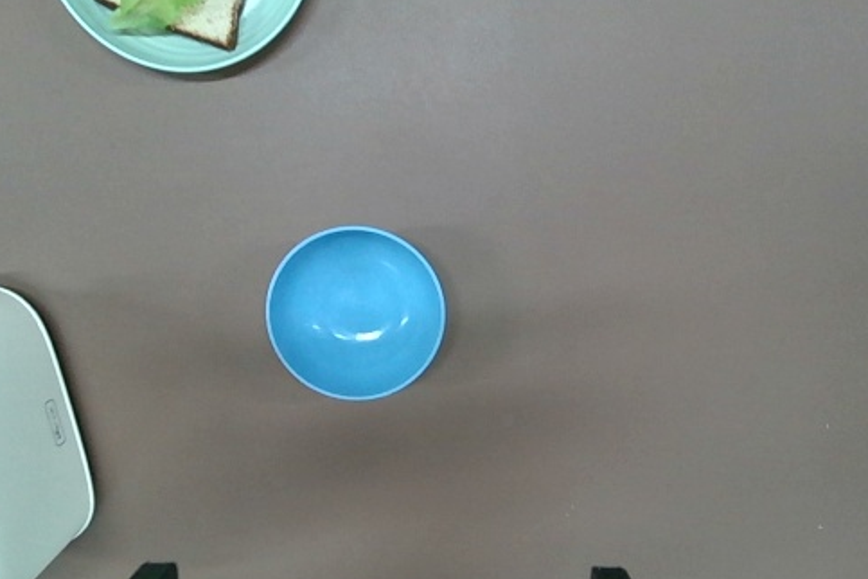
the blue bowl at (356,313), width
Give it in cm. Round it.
About 14 cm.
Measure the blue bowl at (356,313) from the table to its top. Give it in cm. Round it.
About 4 cm.
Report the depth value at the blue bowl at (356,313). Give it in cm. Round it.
About 57 cm.
